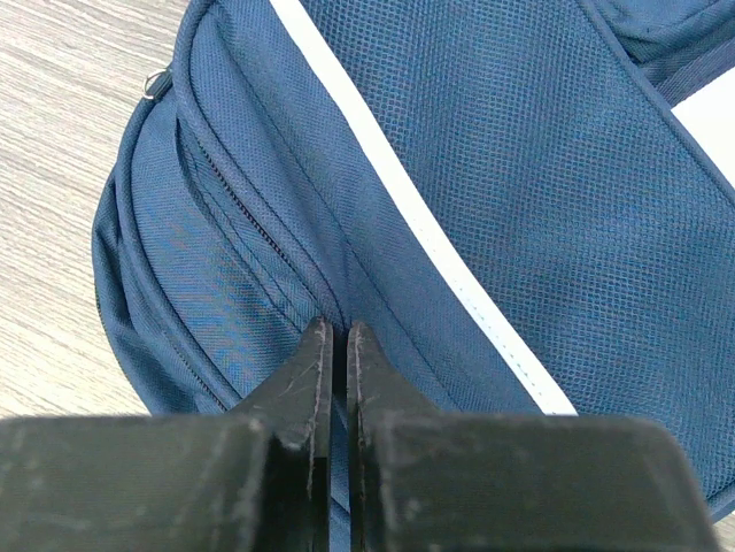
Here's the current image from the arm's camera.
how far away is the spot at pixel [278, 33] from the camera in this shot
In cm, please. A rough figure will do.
about 15 centimeters

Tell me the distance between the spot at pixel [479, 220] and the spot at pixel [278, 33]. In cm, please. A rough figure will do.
about 9 centimeters

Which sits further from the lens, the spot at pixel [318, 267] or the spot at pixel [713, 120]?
the spot at pixel [713, 120]

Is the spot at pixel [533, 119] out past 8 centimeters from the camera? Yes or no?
yes

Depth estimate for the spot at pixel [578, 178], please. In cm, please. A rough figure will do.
about 17 centimeters

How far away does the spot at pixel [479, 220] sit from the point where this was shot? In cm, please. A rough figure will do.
about 17 centimeters

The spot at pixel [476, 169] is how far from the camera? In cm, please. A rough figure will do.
about 17 centimeters

